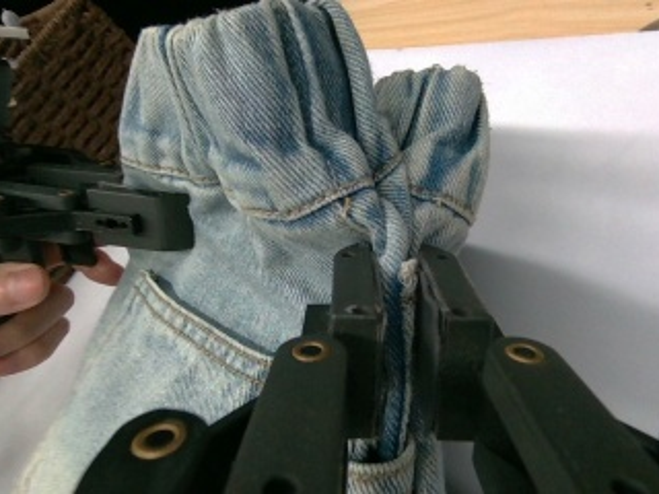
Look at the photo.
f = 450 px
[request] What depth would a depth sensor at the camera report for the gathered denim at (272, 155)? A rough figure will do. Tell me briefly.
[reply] The camera is 11cm from the gathered denim at (272, 155).
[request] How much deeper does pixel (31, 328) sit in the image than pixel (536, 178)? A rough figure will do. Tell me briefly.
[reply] Around 3cm, I think.
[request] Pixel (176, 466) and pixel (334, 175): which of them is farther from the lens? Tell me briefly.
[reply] The farther one is pixel (334, 175).
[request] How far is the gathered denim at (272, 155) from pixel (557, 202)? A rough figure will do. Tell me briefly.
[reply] That's roughly 12cm.
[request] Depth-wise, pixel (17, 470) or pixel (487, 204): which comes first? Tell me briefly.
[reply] Pixel (487, 204) is the nearer one.
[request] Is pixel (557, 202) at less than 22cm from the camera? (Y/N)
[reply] Y
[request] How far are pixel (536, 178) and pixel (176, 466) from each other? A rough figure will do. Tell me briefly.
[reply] Best guess: 18cm.
